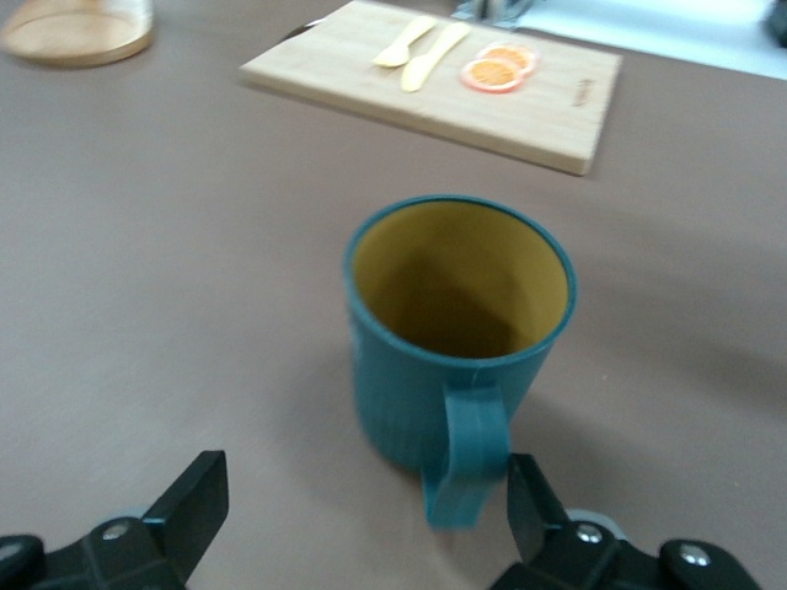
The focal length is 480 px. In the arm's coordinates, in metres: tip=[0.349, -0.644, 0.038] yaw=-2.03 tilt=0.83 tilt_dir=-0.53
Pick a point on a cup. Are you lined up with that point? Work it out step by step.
Cup: at (458, 333)
Where the gripper would land, going straight down: (366, 523)
Offset right in the picture: about 0.041 m
Offset up in the picture: about 0.079 m
Picture right, in the arm's axes = (cos(yaw), sin(yaw)) = (cos(-2.03), sin(-2.03)) = (-0.443, -0.896)
Picture up, in the arm's axes = (-sin(yaw), cos(yaw)) = (0.896, -0.443)
Move = offset right * picture right + offset up * picture up = 0.041 * (-0.443, -0.896) + 0.079 * (0.896, -0.443) = (0.053, -0.072) m
New position = tip + move = (0.349, -0.644) + (0.053, -0.072) = (0.402, -0.716) m
Length of the move = sqrt(0.053^2 + (-0.072)^2) = 0.089 m
Lined up (within 0.02 m)? 0.089 >= 0.02, so no
